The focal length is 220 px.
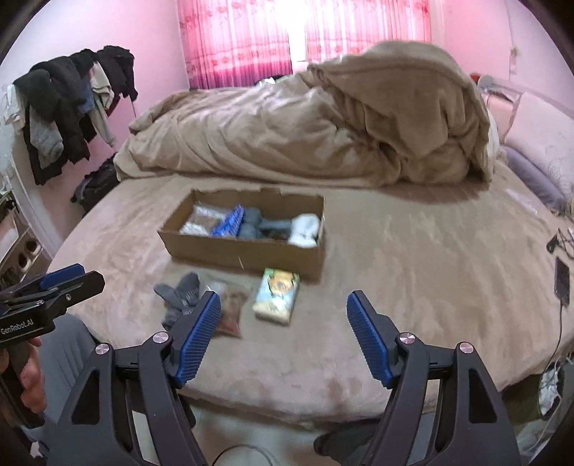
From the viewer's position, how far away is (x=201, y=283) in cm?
31.5

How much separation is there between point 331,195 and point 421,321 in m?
0.322

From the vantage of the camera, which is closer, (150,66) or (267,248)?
(267,248)

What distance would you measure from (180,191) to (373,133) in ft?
1.656

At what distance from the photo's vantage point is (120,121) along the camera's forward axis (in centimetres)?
133.1

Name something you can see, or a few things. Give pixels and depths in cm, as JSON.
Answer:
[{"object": "small printed carton", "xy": [276, 295], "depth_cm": 27.3}, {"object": "cardboard box", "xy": [243, 251], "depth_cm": 29.5}]

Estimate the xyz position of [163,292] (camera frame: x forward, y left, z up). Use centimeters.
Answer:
(26.8, 16.8, -7.9)

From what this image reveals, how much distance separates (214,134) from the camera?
1.727ft

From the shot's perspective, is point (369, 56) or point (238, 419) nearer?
point (369, 56)

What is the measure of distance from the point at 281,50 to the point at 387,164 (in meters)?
2.475

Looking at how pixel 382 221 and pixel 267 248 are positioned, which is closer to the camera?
pixel 267 248

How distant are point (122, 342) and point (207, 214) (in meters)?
0.272

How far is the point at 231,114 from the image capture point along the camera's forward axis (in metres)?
0.535

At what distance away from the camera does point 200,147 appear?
0.544m

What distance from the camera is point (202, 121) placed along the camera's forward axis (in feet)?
1.771

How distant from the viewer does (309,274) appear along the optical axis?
0.305 meters

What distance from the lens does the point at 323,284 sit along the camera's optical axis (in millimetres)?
308

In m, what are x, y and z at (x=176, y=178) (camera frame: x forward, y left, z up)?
(0.608, 0.329, 0.176)
